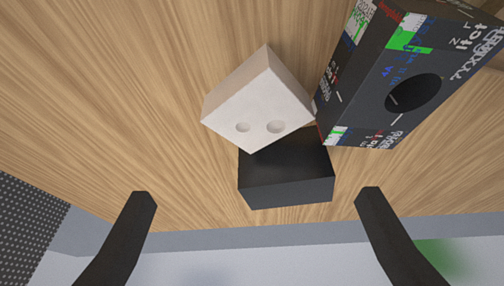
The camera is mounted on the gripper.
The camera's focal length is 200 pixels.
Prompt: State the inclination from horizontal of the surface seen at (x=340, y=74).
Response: 90 degrees

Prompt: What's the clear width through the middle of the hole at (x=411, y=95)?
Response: 27mm

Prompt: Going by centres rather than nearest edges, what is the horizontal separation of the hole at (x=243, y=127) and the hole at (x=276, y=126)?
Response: 24mm

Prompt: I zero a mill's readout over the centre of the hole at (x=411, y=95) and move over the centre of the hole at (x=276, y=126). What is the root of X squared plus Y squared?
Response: 78mm

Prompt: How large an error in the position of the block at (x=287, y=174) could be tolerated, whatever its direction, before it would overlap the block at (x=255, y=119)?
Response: 9mm

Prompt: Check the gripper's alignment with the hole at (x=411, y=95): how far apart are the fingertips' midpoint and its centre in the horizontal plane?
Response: 92mm

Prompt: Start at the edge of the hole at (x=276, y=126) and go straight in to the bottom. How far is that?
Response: 5mm

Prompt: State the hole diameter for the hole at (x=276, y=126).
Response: 15mm

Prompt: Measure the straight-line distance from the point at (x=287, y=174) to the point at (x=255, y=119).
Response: 54mm

